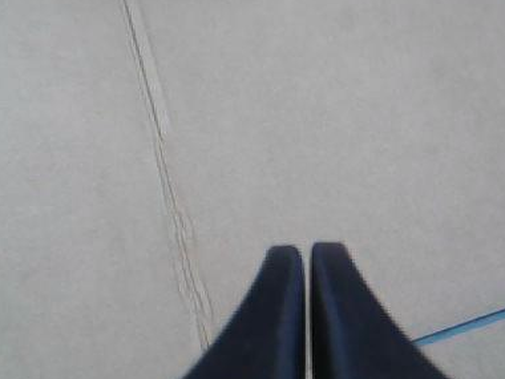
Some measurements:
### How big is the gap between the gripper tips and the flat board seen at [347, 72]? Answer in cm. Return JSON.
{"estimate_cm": 20.1}

